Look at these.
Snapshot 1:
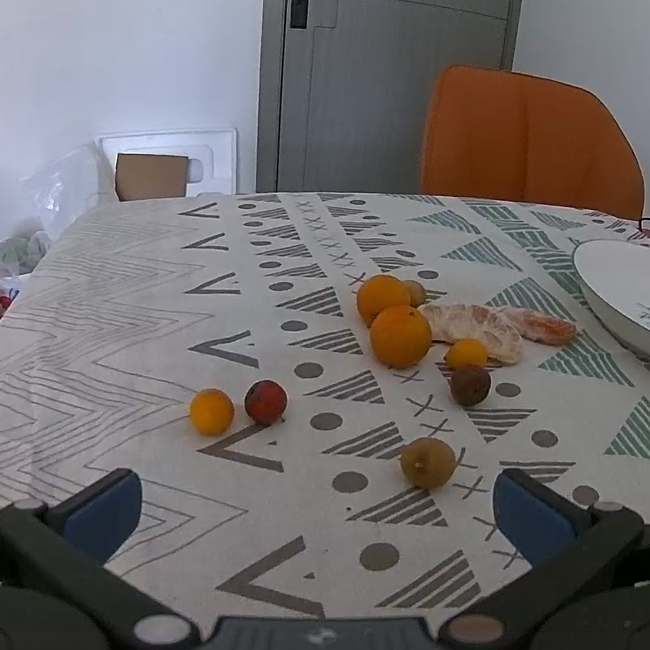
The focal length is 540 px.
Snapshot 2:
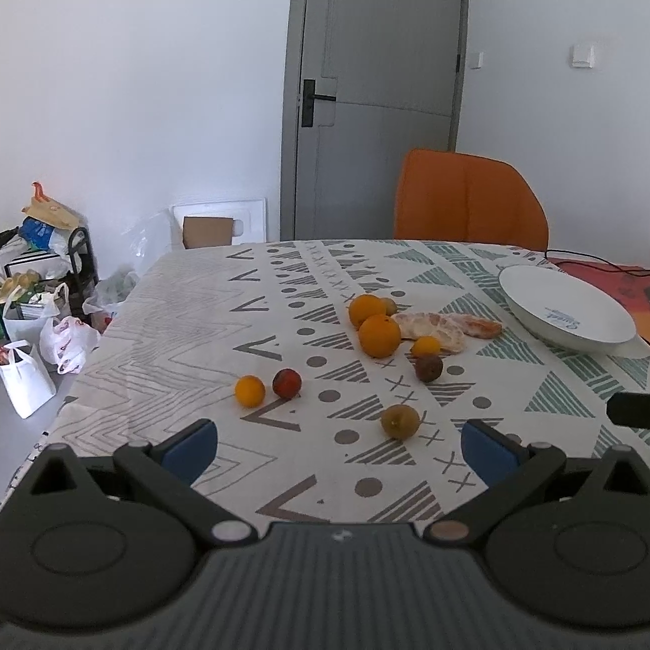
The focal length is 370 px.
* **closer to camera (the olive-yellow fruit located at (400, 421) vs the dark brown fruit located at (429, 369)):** The olive-yellow fruit
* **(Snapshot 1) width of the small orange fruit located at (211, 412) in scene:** 1.0 inches
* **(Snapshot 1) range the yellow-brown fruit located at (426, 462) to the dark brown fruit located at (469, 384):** 3.0 inches
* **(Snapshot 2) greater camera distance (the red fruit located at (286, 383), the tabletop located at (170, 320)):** The tabletop
